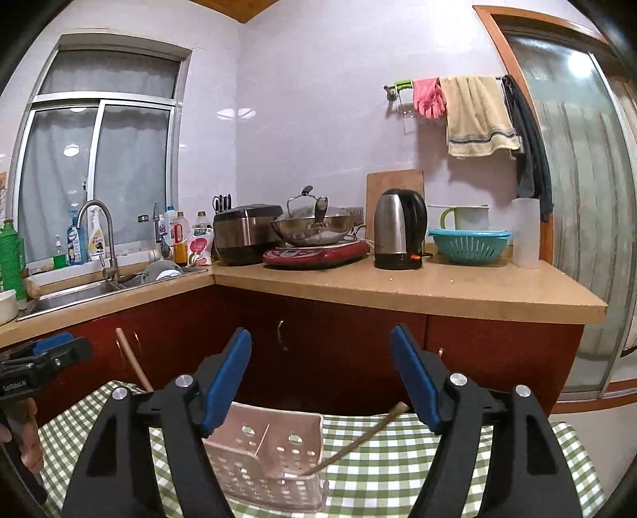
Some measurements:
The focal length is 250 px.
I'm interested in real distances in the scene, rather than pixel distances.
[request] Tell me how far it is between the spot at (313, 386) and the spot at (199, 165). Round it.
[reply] 142 cm.
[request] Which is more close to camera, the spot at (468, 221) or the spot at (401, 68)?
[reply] The spot at (468, 221).
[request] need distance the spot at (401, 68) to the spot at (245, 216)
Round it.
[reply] 103 cm.
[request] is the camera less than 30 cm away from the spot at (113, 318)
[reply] No.
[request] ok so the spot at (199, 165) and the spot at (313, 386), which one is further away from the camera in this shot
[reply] The spot at (199, 165).
